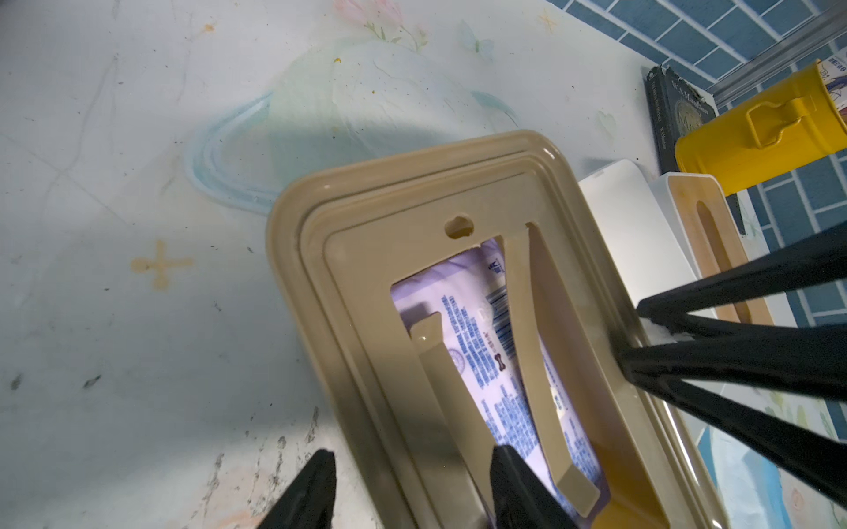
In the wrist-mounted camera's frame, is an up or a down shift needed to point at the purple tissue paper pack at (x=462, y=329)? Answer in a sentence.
In my own camera frame, to point at the purple tissue paper pack at (x=462, y=329) I have to go up.
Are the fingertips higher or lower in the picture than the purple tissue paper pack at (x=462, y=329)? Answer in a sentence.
In the picture, the fingertips appear lower than the purple tissue paper pack at (x=462, y=329).
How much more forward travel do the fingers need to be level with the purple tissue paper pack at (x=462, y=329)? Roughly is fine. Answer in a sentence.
The fingertips would come level with the purple tissue paper pack at (x=462, y=329) after a forward move of 0.04 m.
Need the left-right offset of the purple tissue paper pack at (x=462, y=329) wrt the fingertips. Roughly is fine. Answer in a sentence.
Taken left-right from the claw, the purple tissue paper pack at (x=462, y=329) is located 0.02 m right.
